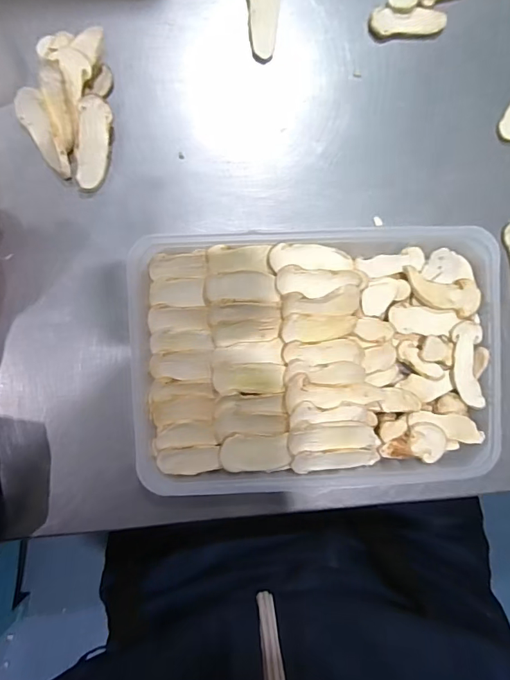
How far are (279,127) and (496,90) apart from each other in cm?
15.1

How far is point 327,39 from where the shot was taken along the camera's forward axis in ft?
1.03

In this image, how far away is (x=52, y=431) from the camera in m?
0.29

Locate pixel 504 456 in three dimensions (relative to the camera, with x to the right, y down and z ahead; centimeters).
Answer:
(17.5, 8.3, 32.2)

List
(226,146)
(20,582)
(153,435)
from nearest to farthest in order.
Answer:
(153,435), (226,146), (20,582)

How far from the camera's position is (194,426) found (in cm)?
27.7

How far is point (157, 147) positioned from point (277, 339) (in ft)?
0.49

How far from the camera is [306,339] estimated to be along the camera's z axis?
283mm

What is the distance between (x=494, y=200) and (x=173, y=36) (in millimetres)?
240

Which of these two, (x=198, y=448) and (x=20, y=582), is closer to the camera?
(x=198, y=448)

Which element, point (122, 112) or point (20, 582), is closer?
point (122, 112)

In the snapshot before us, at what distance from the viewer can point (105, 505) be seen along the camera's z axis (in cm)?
30.1

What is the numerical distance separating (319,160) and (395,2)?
11.4 centimetres

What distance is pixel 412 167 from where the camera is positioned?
1.038ft

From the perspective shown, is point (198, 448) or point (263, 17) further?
point (263, 17)

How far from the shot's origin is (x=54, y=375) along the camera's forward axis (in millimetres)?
292

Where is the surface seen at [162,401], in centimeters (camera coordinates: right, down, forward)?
(-5.7, 3.8, 27.3)

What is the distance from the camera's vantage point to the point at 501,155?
323 millimetres

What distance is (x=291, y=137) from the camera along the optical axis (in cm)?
31.0

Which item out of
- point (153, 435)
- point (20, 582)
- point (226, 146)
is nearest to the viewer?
point (153, 435)

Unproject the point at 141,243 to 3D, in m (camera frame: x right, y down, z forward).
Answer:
(-0.069, -0.059, 0.277)

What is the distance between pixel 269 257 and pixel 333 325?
58 mm

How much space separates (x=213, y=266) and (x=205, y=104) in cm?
11.2
